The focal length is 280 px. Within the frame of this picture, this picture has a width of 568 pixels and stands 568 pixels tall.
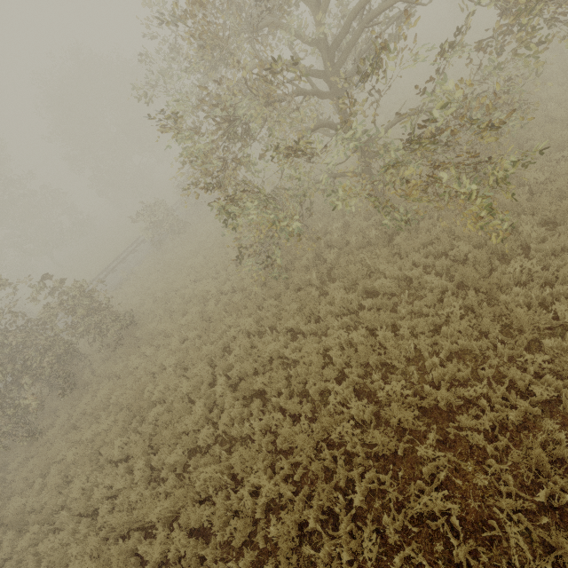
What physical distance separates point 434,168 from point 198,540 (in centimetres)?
937

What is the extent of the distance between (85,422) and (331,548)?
10.8 m

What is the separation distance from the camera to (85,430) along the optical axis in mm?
10148

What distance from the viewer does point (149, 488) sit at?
758 cm

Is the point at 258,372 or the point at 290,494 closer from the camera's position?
the point at 290,494

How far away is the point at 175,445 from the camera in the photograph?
316 inches

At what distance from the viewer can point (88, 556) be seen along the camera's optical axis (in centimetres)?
695

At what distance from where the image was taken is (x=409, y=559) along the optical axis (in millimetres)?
4586

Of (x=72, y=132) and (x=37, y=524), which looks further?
(x=72, y=132)

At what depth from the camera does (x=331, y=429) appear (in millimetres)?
6348

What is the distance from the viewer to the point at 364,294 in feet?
28.7

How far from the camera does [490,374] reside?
562 centimetres

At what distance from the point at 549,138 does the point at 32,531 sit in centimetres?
1911

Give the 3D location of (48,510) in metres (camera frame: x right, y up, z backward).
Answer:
(-7.29, -7.02, -8.79)

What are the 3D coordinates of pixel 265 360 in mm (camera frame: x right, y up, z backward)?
(-561, -2365, -8750)

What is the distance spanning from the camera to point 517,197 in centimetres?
769

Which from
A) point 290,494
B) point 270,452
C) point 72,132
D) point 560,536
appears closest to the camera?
point 560,536

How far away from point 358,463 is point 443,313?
3.94m

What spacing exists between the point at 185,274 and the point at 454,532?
1420 cm

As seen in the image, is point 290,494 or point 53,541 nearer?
point 290,494

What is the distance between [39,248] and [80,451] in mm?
26105

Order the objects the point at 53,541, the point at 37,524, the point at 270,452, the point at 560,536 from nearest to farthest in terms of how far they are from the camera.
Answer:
the point at 560,536 → the point at 270,452 → the point at 53,541 → the point at 37,524

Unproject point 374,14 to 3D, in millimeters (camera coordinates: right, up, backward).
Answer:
(2162, 6402, -6750)
